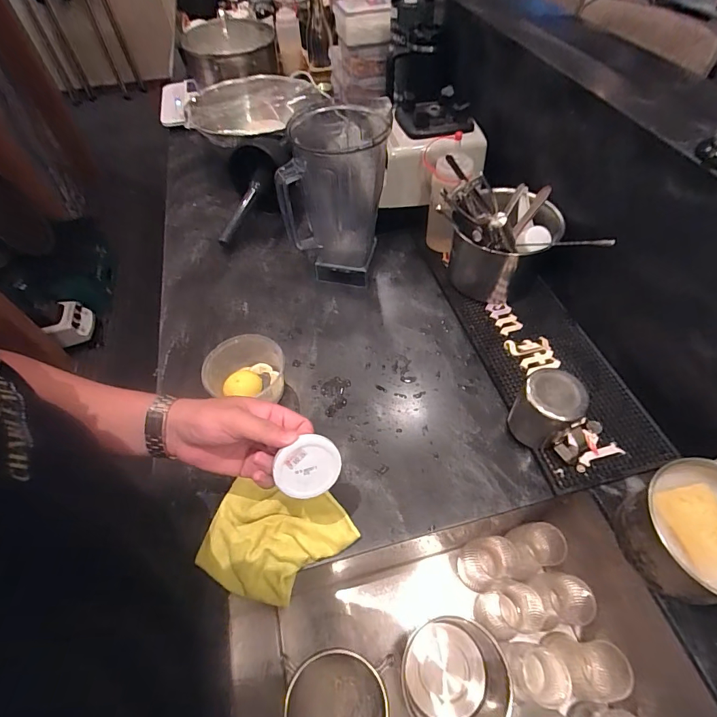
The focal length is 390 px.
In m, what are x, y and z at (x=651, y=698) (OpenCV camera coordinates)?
(0.428, 0.499, 0.558)

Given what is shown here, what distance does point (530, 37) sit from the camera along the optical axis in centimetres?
68.3

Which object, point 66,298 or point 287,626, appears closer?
point 287,626

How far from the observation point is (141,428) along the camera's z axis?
0.375 meters

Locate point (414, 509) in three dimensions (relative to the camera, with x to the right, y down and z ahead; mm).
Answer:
(72, 193, 493)

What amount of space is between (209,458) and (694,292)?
1.916 ft

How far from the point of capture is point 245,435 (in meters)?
0.353

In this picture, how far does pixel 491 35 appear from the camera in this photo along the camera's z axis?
66.6 cm

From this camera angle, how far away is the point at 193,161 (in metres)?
1.019

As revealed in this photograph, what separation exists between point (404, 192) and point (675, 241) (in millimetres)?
450

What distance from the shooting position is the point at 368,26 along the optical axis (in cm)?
88.7

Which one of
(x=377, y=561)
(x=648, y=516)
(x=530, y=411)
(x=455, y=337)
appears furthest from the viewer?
(x=377, y=561)

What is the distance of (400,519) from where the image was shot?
48.6cm

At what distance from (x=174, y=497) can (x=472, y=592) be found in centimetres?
55.1

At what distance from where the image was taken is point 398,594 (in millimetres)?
701

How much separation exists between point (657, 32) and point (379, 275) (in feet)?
3.505

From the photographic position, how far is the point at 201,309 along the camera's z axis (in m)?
0.711

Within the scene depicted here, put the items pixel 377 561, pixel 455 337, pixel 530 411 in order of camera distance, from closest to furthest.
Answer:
pixel 530 411, pixel 455 337, pixel 377 561

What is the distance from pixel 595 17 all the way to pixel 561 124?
783 millimetres

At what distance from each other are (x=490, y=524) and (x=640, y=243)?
0.513 metres

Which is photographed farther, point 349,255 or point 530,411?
point 349,255

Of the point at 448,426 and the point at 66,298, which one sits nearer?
the point at 448,426

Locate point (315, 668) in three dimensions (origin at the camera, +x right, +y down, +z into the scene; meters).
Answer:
(-0.072, 0.514, 0.633)
